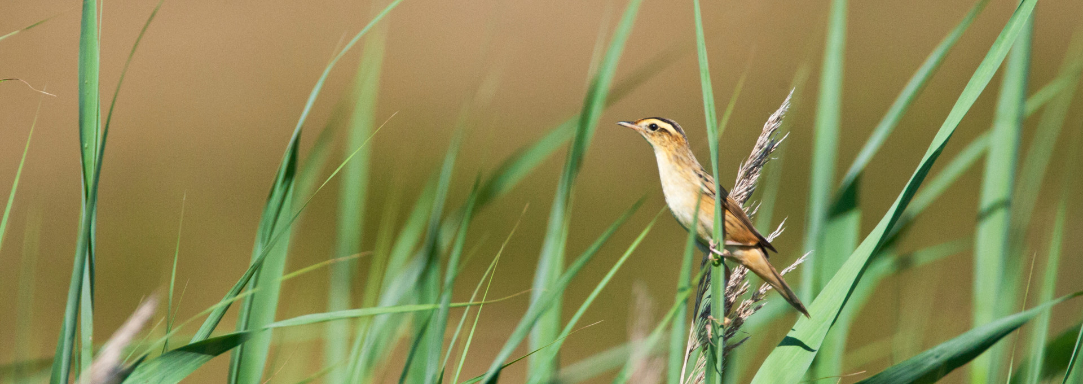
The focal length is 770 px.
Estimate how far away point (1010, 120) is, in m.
0.309
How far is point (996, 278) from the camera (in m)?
0.302
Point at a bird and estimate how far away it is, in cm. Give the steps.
Pixel: (702, 195)
Edge pixels: (639, 120), (806, 315)
Apparent size = √((806 - 639)² + (315 - 120)²) = 257 px
Physical size ≈ 11.8 cm
Depth = focal length × physical size / apparent size = 770 × 11.8 / 257 = 35.4 cm
